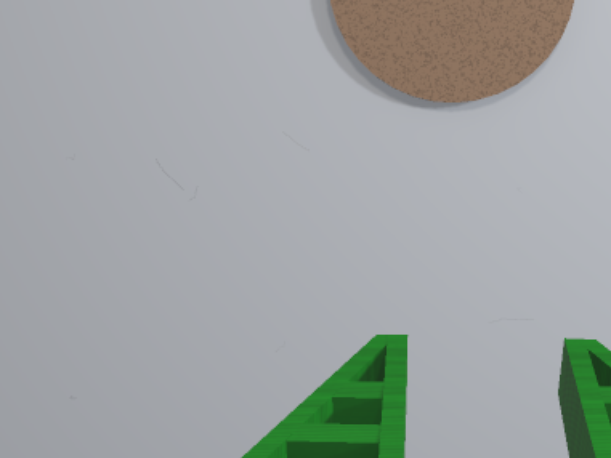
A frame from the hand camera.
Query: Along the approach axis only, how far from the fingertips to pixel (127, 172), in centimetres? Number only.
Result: 19.2
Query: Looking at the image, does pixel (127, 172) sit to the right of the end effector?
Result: No
